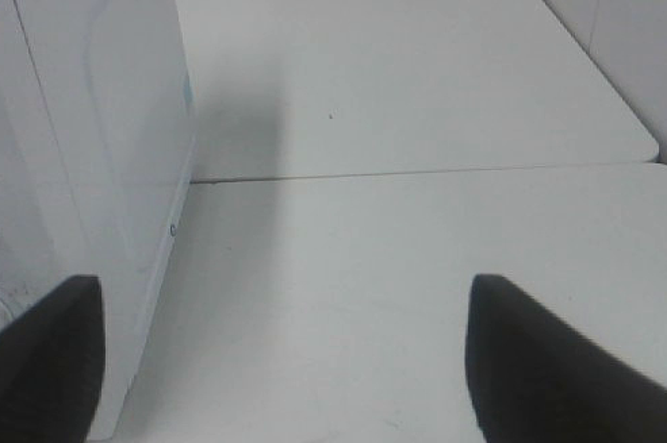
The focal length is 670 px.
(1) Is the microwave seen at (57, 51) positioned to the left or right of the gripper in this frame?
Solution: Horizontally, the microwave seen at (57, 51) is offset from the gripper to the left.
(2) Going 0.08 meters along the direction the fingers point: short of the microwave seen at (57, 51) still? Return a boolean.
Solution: True
